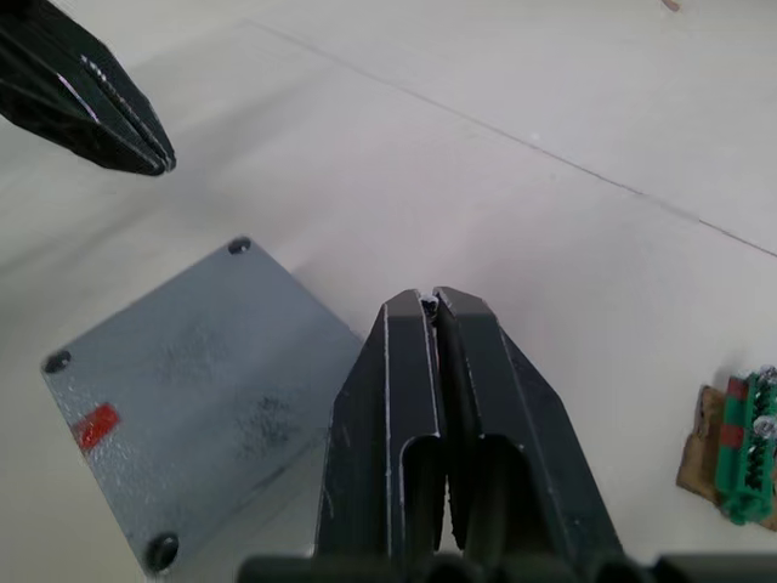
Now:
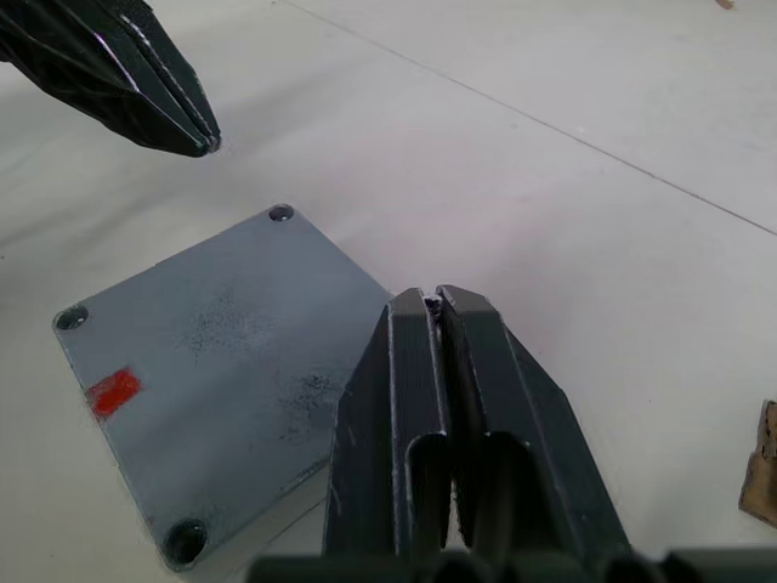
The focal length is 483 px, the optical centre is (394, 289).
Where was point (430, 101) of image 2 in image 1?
[390, 115]
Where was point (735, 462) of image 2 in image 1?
[673, 444]
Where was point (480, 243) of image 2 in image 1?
[436, 251]
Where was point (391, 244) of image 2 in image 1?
[352, 257]
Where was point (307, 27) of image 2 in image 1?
[272, 48]
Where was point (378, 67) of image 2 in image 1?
[340, 84]
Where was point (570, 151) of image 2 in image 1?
[523, 157]
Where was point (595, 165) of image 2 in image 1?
[547, 170]
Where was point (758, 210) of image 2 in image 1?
[699, 205]
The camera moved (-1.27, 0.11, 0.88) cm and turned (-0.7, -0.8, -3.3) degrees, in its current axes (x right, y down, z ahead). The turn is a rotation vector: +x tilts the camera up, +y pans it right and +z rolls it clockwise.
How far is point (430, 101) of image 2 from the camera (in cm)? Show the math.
Match in image 1: (390, 115)
Lens distortion: small
Corrected for the turn = (390, 115) rotated by (0.7, 0.8, 3.3) degrees = (407, 109)
Shift in x = 407 - 430 = -23 px
Pixels from centre = 407 - 394 = 13 px
Depth = (focal length × move right - pixels from centre × move ahead) / shift = (483 × (-1.27) - 13 × 0.88) / (-23) = (-613.41 - 11.44) / (-23) = -624.85 / (-23) = 27.2 cm
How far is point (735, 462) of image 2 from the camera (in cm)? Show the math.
Match in image 1: (673, 444)
Lens distortion: small
Corrected for the turn = (673, 444) rotated by (0.7, 0.8, 3.3) degrees = (672, 455)
Shift in x = 672 - 735 = -63 px
Pixels from centre = 672 - 394 = 278 px
Depth = (focal length × move right - pixels from centre × move ahead) / shift = (483 × (-1.27) - 278 × 0.88) / (-63) = (-613.41 - 244.64) / (-63) = -858.05 / (-63) = 13.6 cm
